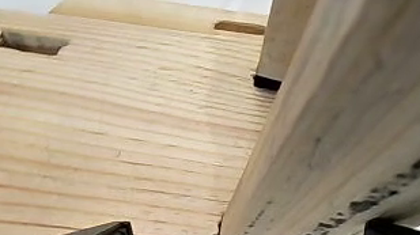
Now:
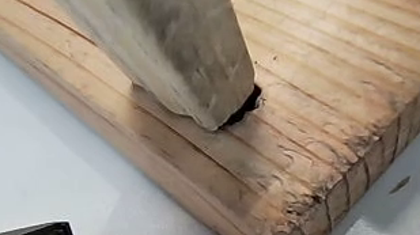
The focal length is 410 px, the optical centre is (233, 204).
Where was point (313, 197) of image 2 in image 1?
moved
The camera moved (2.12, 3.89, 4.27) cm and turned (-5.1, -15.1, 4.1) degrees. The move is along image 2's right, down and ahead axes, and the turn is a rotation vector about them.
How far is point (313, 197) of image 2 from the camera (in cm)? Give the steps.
Match in image 1: it moved, so can't triangulate
Depth by eye ≈ 9.9 cm
